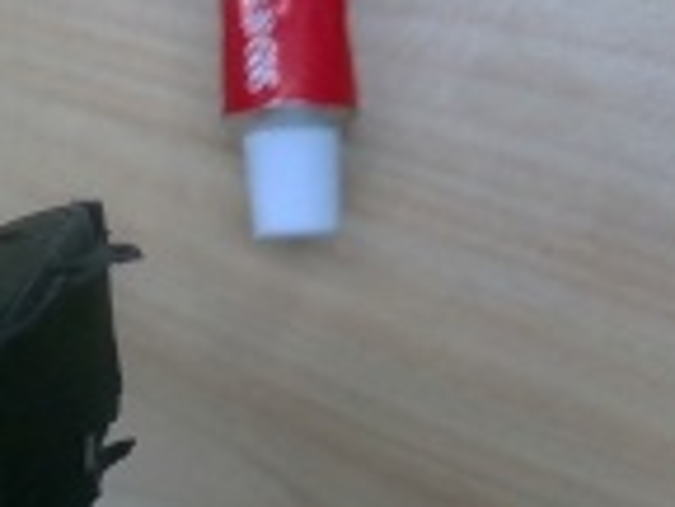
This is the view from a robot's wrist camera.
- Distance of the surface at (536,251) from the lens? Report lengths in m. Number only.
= 0.167
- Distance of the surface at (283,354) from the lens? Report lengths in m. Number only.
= 0.168
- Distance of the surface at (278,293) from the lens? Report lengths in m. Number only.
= 0.167
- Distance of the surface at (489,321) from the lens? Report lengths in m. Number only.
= 0.167
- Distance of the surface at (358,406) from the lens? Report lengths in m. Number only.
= 0.168
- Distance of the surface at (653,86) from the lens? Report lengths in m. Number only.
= 0.165
